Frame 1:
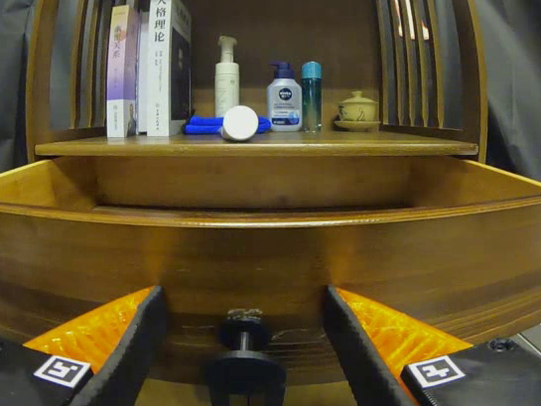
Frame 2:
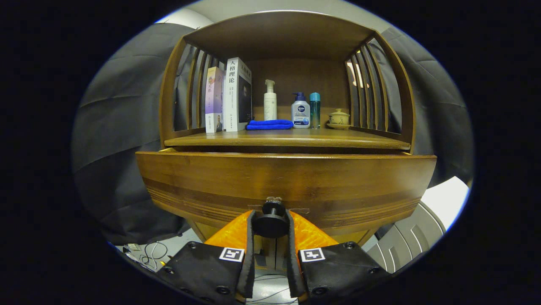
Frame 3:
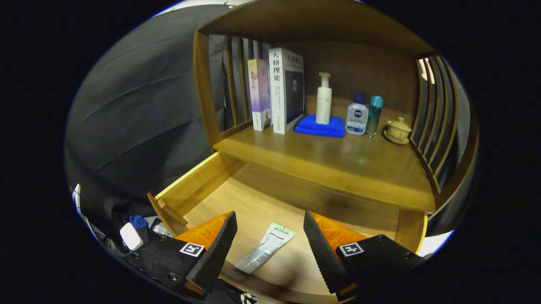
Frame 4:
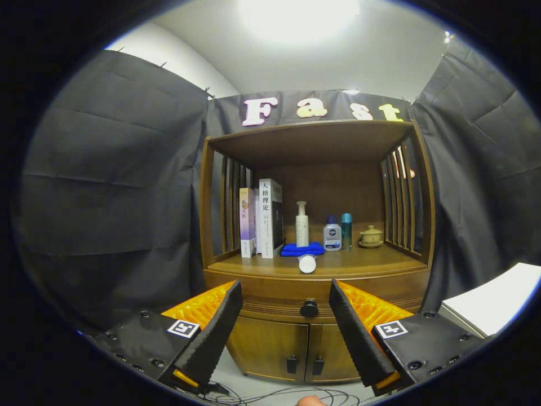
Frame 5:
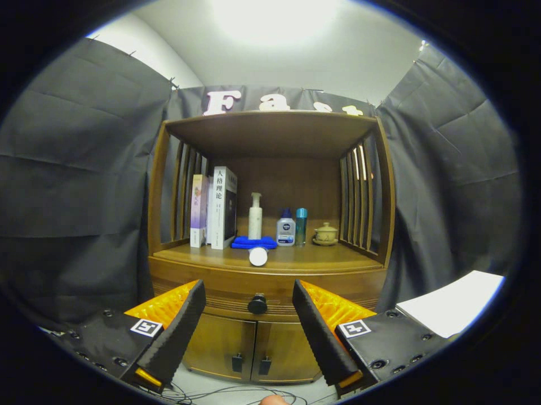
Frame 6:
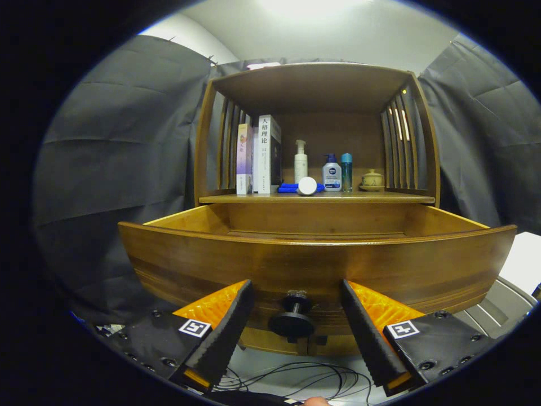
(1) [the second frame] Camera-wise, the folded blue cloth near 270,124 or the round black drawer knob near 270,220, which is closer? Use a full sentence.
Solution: Of the folded blue cloth near 270,124 and the round black drawer knob near 270,220, the one in front from the camera's view is the round black drawer knob.
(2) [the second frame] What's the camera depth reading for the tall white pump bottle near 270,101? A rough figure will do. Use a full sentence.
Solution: The picture puts the tall white pump bottle near 270,101 at a depth of 42 cm.
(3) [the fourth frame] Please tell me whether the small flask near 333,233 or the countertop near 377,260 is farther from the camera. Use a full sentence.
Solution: When the small flask near 333,233 and the countertop near 377,260 are compared by camera distance, the farther is the small flask.
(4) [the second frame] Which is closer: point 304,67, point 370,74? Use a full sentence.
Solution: Comparing point 304,67 and point 370,74, the smaller distance from the camera belongs to point 370,74.
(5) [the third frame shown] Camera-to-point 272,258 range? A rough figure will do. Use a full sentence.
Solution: The distance from the camera to point 272,258 comes out to 18 cm.
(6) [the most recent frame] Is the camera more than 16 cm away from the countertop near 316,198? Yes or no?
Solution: Yes.
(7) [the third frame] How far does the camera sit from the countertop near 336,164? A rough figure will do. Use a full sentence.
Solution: The estimated depth of the countertop near 336,164 from the camera is 25 cm.
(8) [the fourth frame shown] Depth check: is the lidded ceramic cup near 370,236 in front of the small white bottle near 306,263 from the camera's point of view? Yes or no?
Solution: No.
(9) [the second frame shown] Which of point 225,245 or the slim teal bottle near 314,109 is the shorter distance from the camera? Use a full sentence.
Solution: Checking point 225,245 against the slim teal bottle near 314,109, the one with less depth is point 225,245.
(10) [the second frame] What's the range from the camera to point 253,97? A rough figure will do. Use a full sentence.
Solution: Looking through the camera, point 253,97 is about 51 cm away.
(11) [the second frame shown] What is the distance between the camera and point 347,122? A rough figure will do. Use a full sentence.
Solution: Seen from the camera, point 347,122 lies at a depth of 42 cm.
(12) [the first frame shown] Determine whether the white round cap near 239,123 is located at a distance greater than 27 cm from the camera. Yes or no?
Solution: Yes.
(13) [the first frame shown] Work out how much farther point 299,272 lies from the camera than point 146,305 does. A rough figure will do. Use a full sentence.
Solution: The range offset of point 299,272 beyond point 146,305 is 2 cm.
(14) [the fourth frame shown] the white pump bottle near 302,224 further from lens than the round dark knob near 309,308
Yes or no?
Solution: Yes.
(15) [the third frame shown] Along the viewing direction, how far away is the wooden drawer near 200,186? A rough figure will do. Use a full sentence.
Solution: The range from the camera to the wooden drawer near 200,186 is 31 cm.
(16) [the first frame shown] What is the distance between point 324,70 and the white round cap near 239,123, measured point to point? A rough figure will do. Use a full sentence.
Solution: The actual distance between point 324,70 and the white round cap near 239,123 is close to 37 cm.
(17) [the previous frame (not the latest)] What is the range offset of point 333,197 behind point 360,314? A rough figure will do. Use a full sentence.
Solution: Relative to point 360,314, point 333,197 is further back by 74 cm.
